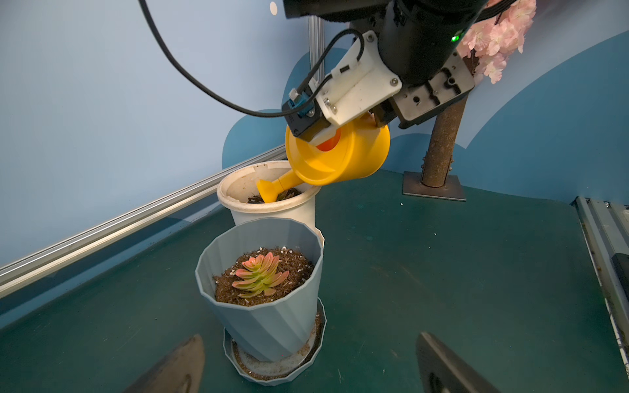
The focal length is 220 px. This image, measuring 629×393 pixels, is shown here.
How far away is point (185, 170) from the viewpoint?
48.7 cm

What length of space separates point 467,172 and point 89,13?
0.833 metres

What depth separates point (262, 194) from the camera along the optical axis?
1.051 ft

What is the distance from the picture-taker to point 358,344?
0.930ft

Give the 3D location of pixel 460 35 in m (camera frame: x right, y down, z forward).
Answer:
(0.096, -0.106, 0.141)

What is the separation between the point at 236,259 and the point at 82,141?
0.325 meters

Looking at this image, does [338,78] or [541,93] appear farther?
[541,93]

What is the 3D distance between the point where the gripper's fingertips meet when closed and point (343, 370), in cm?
21.1

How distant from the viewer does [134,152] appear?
0.409 metres

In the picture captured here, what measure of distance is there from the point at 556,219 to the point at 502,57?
1.103 ft

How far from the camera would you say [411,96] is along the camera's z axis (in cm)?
17.7

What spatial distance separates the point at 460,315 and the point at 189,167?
1.847 ft

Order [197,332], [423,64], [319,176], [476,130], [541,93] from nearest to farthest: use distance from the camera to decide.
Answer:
[423,64]
[319,176]
[197,332]
[541,93]
[476,130]

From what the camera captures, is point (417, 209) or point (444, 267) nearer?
point (444, 267)

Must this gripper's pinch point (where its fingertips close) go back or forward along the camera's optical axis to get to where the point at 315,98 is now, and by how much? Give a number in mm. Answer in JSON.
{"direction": "forward", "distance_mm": 81}

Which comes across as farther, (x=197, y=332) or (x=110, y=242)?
(x=110, y=242)

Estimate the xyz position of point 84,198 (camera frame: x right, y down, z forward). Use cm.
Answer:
(-38.6, -2.4, 37.4)

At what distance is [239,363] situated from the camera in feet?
0.865

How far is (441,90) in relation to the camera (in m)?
0.177

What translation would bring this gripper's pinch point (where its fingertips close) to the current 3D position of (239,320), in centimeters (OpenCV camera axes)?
(-6.2, 3.9, 9.8)

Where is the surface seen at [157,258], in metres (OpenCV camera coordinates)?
(-0.297, 0.083, 0.427)

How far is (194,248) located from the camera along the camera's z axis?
0.446 metres

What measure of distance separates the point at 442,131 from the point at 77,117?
69.2cm

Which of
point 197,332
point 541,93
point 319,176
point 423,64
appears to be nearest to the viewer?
point 423,64

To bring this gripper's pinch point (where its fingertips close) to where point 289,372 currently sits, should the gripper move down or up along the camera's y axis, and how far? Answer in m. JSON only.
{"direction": "down", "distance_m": 0.122}

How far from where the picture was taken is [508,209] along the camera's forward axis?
50.3 cm

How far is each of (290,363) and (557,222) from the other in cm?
59.6
